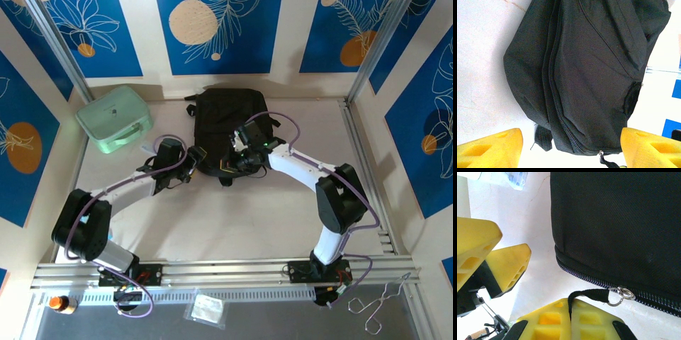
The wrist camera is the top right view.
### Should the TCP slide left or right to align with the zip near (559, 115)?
Left

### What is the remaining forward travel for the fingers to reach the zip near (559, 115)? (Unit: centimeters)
5.7 cm

